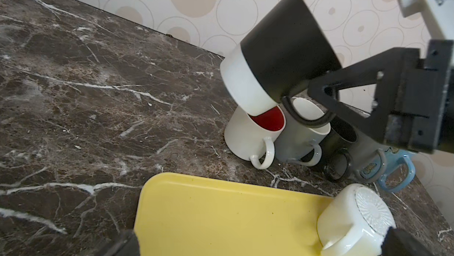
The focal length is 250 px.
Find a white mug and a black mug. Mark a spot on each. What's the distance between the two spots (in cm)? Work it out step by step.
White mug: at (356, 220), depth ≈ 33.7 cm
Black mug: at (282, 54), depth ≈ 21.7 cm
Gap across the image ≈ 21.9 cm
Depth gap = 33.7 − 21.7 = 12.0 cm
Distance = √(gap across the image² + depth gap²) = √(21.9² + 12.0²) = 25.0 cm
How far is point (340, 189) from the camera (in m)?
0.510
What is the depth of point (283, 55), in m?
0.218
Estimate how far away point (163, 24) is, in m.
0.594
